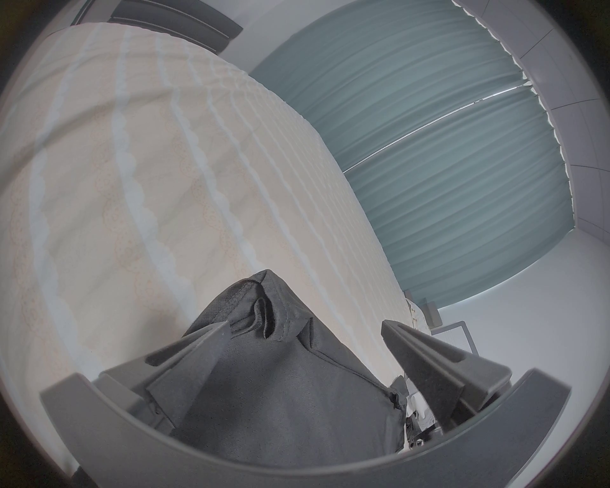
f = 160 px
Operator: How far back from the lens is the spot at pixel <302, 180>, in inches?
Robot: about 13.6 inches
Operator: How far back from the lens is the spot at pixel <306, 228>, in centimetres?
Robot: about 26.7 centimetres
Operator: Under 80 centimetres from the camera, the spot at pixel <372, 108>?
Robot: no
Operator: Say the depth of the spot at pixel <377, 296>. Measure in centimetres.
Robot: about 46.3 centimetres
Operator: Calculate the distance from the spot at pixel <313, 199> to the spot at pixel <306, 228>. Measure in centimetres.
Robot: about 10.6 centimetres
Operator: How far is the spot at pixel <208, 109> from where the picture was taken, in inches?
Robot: about 6.9 inches
